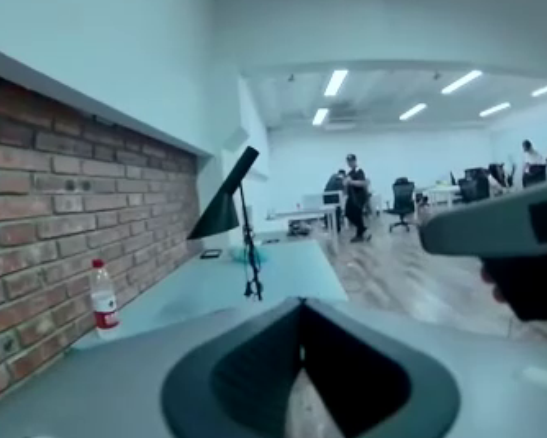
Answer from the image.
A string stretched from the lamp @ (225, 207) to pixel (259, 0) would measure 201.5 cm.
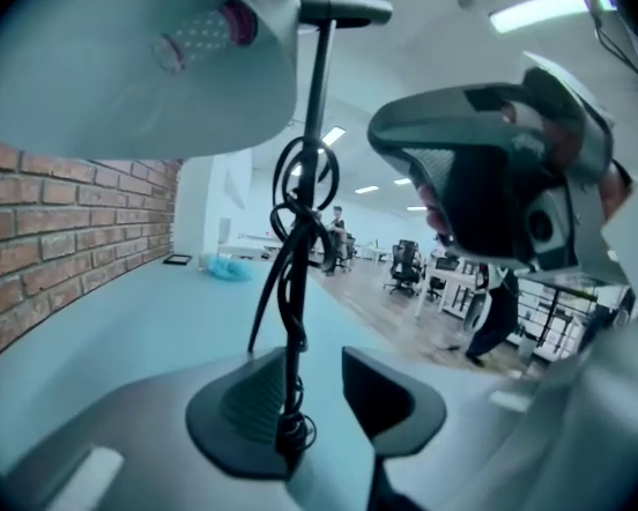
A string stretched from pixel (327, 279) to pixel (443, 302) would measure 221.5 cm.
